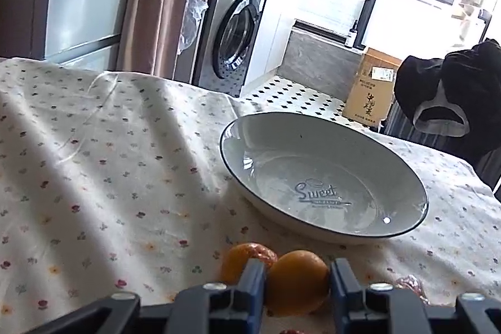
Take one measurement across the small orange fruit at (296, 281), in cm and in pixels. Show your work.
Actual span: about 2.2 cm
Edges: (296, 250), (296, 315)
Span in pixels = 315 - 250 = 65 px
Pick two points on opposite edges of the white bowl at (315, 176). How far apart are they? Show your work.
Actual span: about 19.3 cm
Edges: (220, 145), (427, 214)
Span in pixels = sqrt((427 - 220)^2 + (214 - 145)^2) = 218 px
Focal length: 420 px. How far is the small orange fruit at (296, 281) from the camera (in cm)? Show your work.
Depth = focal length * actual span / span in pixels = 420 * 2.2 / 65 = 14.2 cm
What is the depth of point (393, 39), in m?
2.70
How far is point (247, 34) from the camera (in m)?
2.01
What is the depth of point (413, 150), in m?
0.58
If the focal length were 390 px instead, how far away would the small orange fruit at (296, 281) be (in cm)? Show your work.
Depth = focal length * actual span / span in pixels = 390 * 2.2 / 65 = 13.2 cm
